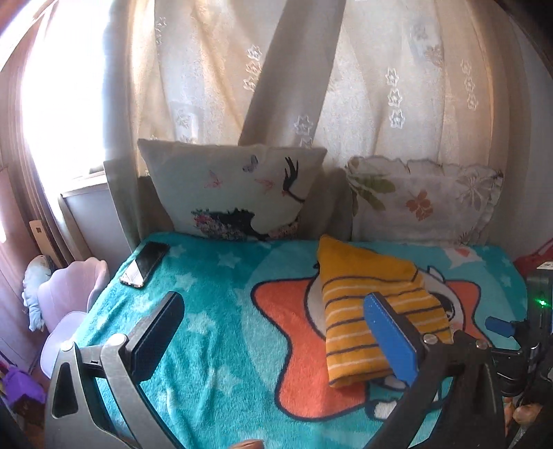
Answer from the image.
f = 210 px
depth of pixel (300, 55)
About 30.7 centimeters.
I need to know which of the black phone at (145, 264) and the teal cartoon blanket at (221, 311) is farther from the camera.
The black phone.
how far away is pixel (151, 360) from the camera in this shot
About 6.8 centimeters.
How far is the curtain at (311, 76) from where the picture was taken?
About 33.2 centimeters.
Estimate depth: pixel (409, 310).
About 26.2 centimeters.
dist the black phone at (145, 264) to the curtain at (311, 76)?
About 56.6 centimeters.
Need to know how much deeper pixel (117, 322) is than pixel (199, 383).
About 7.3 centimeters.
If I'm looking through this camera, how far away is pixel (348, 200)?
About 49.9 centimeters.
